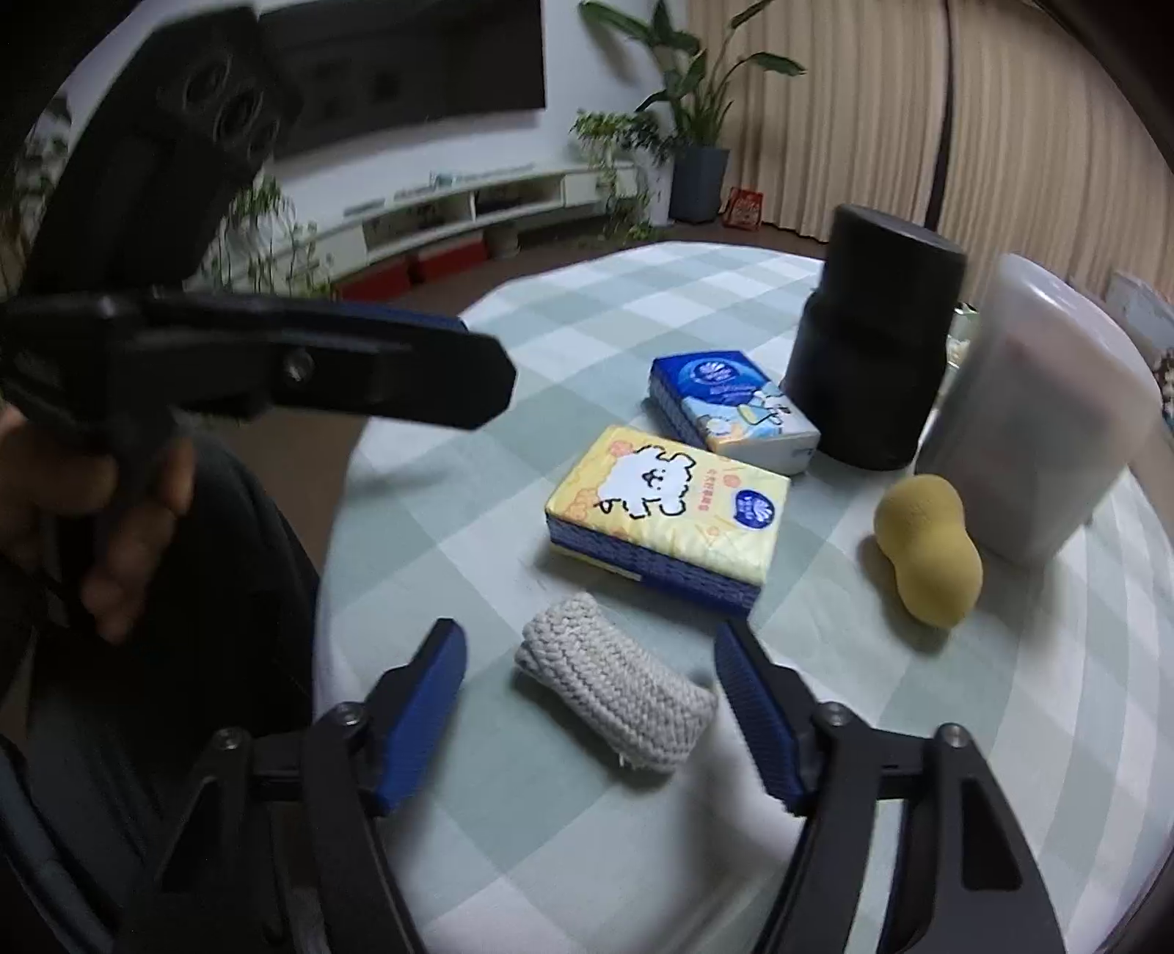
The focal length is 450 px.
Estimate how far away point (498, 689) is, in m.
0.128
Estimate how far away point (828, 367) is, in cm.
17.9
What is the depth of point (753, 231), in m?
2.294
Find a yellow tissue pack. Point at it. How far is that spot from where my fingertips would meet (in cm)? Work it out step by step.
Where the fingertips would meet: at (591, 633), depth ≈ 12.9 cm
Yellow tissue pack: at (670, 514), depth ≈ 13.9 cm
Forward = object depth - fingertip depth = 13.9 - 12.9 = 1.0 cm
Right of the fingertips ≈ 2.4 cm
Down from the fingertips ≈ -3.5 cm
Straight-line distance = √(forward² + right² + down²) = √(1.0² + 2.4² + (-3.5)²) = 4.4 cm
